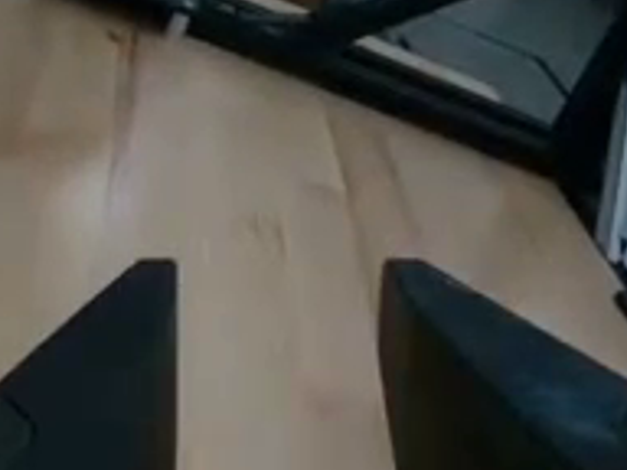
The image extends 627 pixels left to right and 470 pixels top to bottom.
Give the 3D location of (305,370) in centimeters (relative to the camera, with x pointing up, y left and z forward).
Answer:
(-5.5, 0.5, 44.5)

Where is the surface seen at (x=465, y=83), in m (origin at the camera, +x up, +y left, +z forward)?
(0.123, -0.120, 0.862)

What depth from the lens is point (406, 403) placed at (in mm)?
99

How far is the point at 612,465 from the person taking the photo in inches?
2.70

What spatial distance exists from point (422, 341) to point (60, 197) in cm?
38.9

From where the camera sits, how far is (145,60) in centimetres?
64.6

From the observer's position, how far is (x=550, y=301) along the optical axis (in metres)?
0.62

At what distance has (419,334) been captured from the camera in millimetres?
93

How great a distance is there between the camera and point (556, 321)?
0.60 m

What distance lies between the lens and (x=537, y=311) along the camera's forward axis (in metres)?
0.60

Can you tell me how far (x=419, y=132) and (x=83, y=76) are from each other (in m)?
0.28

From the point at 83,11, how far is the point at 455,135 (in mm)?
291

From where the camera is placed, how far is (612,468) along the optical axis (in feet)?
0.22

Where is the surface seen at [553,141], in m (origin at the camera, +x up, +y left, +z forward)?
(0.070, -0.173, 0.795)

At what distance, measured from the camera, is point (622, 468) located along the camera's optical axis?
0.07 meters

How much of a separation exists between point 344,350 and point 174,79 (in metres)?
0.24

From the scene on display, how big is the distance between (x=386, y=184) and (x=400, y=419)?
0.56 meters
